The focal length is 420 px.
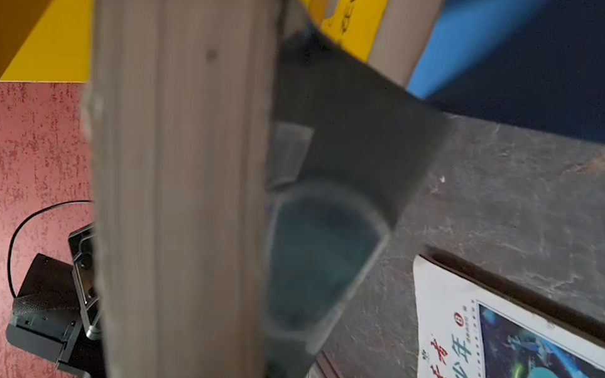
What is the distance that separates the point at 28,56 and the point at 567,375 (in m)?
0.423

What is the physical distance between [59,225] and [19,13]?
1.413ft

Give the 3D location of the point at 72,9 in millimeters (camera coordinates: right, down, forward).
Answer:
(-171, -126, 275)

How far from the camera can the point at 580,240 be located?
331 mm

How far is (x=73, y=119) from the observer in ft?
1.906

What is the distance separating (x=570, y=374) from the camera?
0.336 metres

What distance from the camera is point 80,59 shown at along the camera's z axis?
28.6 centimetres

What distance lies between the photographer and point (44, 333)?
327 mm

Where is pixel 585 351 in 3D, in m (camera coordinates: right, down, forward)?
(0.164, 0.089, 0.323)

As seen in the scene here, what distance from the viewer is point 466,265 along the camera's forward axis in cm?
42.7

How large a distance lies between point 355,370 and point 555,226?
372mm

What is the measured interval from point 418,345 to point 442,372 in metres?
0.041

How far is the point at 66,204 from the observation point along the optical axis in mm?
605

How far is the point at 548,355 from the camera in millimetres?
348

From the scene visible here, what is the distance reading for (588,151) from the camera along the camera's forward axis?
319mm

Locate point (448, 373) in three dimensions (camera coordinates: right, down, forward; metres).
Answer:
(0.123, 0.153, 0.451)
